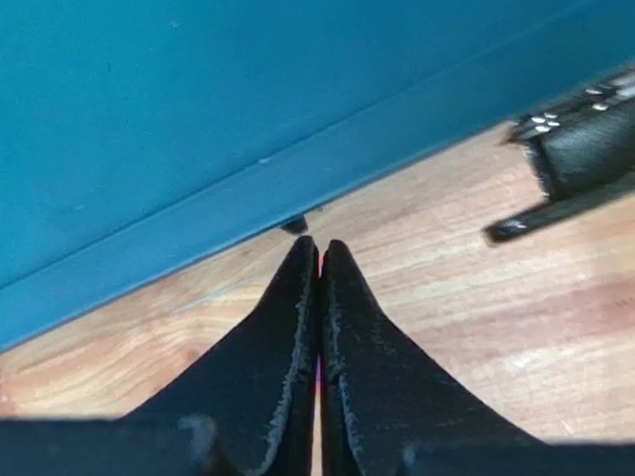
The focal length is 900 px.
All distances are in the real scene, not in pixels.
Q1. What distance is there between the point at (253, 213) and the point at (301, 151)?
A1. 0.010 m

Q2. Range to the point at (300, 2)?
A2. 0.111 m

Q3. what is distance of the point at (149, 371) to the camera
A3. 0.317 m

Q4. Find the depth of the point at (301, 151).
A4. 0.111 m

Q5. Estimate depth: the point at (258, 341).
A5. 0.103 m

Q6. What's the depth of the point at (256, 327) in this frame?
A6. 0.107 m

